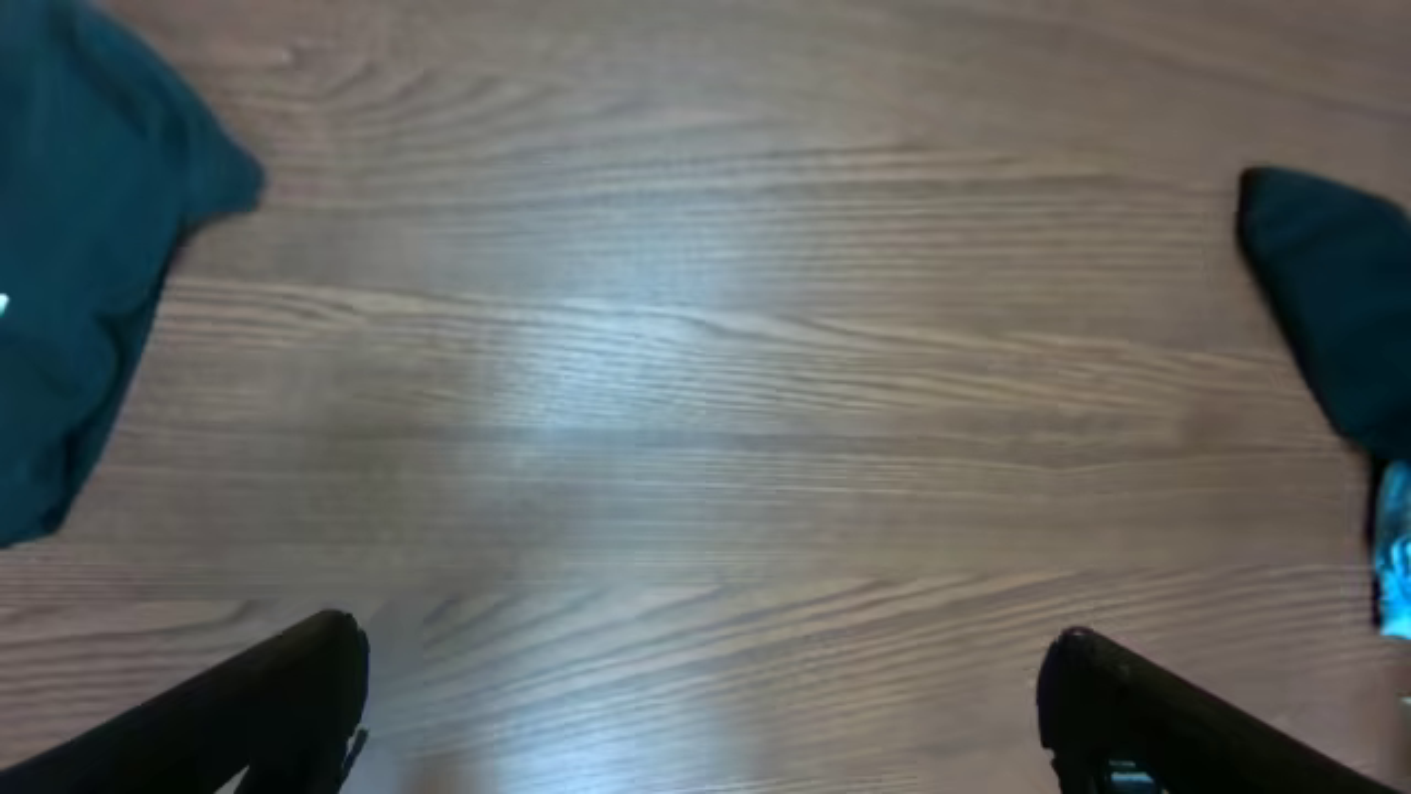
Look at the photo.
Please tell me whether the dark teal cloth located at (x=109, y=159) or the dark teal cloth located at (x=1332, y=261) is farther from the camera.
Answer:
dark teal cloth located at (x=1332, y=261)
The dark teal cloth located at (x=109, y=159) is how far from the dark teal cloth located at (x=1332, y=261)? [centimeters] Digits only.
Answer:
76.4
